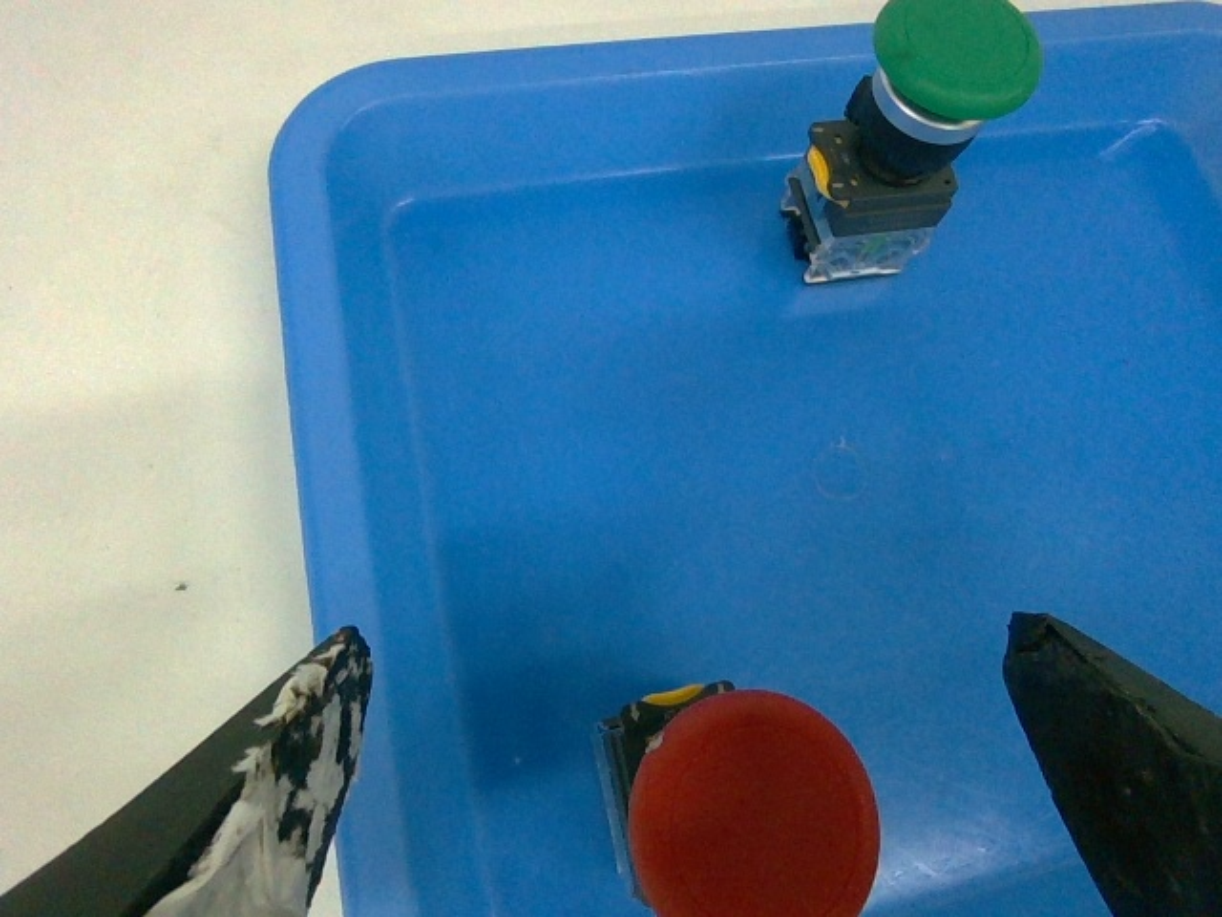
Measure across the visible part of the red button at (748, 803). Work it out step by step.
Physical size: about 3.7 cm
Opposite edges: (629, 803), (875, 803)
Size in the image = 875 - 629 = 246 px
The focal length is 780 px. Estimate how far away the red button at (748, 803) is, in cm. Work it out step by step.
Distance = focal length * physical size / size in the image = 780 * 3.7 / 246 = 11.7 cm
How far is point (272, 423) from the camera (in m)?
0.201
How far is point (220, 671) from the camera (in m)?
0.181
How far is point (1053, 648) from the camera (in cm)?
9.6
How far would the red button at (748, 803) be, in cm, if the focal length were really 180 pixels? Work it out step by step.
Distance = focal length * physical size / size in the image = 180 * 3.7 / 246 = 2.7 cm
